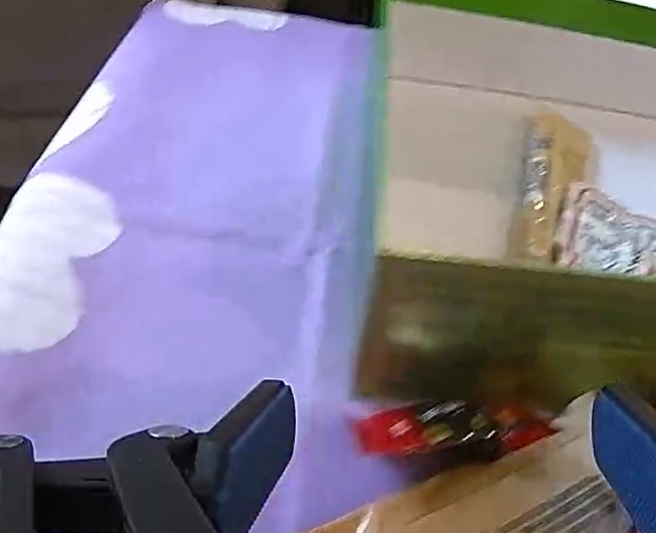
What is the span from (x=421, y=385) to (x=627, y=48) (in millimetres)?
233

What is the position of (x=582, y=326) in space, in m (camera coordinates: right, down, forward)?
(0.075, 0.018, 0.216)

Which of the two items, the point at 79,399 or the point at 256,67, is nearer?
the point at 79,399

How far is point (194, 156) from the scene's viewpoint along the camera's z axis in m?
0.324

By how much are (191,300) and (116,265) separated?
3.3 cm

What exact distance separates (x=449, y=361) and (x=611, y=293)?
5.4cm

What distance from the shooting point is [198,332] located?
0.845ft

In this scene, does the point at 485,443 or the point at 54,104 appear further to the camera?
the point at 54,104

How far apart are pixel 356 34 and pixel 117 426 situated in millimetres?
276

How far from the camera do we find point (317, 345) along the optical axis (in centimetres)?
26.0

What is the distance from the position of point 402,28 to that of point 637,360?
0.696 feet

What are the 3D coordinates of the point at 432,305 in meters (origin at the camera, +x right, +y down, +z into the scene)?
(0.029, 0.011, 0.212)

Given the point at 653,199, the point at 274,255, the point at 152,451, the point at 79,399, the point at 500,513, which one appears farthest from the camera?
the point at 653,199

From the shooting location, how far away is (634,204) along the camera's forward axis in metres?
0.332

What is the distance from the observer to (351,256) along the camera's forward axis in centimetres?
29.2

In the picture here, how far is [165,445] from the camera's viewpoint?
100 mm

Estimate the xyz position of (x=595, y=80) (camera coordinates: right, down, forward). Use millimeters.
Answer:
(141, -99, 375)

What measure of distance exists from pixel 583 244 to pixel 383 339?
107mm

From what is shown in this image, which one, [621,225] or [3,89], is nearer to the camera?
[621,225]

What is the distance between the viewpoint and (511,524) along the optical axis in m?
0.206

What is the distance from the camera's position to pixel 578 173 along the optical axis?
332 millimetres

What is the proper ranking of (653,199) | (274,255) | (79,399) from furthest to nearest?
(653,199) > (274,255) > (79,399)

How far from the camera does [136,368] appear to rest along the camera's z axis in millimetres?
244
